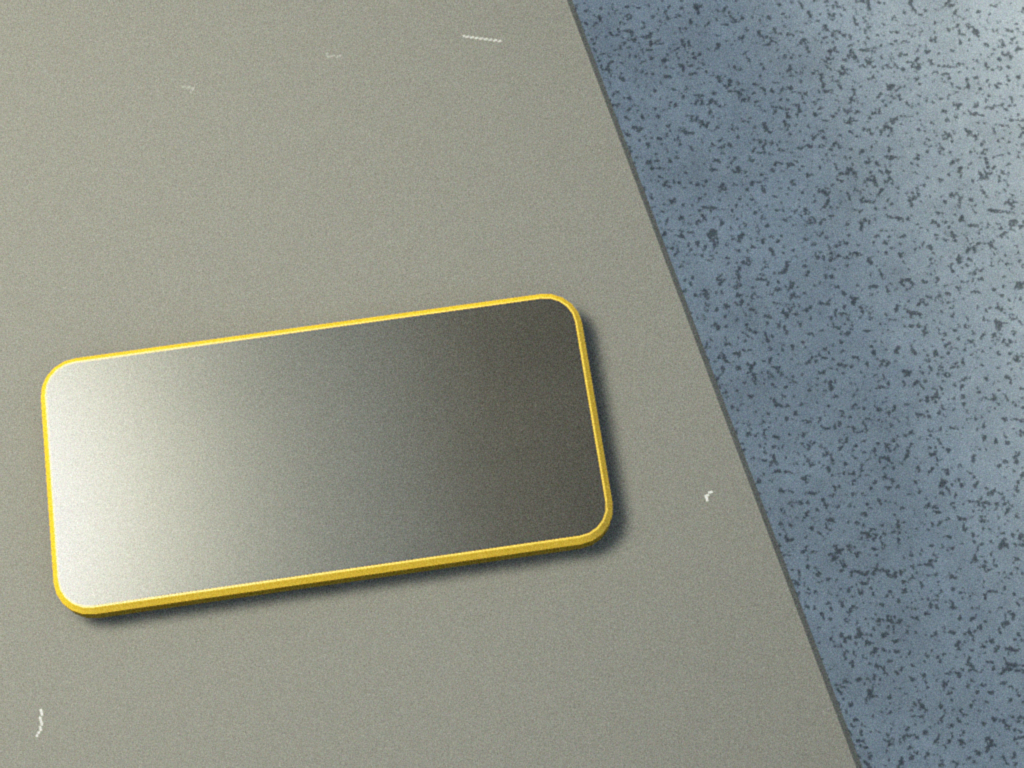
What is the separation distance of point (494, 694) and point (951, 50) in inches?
33.62

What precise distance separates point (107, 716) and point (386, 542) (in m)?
0.087

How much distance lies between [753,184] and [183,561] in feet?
2.523

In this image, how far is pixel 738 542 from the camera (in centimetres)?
52.4

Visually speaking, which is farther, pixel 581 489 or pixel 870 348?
pixel 870 348

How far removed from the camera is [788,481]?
1.158 meters

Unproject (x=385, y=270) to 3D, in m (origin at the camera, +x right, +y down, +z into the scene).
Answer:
(-0.037, -0.033, 0.551)

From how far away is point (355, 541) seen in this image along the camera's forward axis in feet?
1.695

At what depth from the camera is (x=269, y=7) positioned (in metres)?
0.580

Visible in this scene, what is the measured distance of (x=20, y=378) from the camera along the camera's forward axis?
54.1cm

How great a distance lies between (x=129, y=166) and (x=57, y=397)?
7.6 centimetres

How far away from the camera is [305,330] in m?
0.537

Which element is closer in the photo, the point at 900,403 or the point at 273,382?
the point at 273,382

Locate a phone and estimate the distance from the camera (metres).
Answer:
[322, 455], 0.525 metres

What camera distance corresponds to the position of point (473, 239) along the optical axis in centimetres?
55.5

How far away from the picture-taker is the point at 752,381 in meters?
1.180

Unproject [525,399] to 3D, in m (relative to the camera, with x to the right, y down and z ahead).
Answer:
(0.004, 0.004, 0.530)

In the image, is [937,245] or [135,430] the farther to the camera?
[937,245]
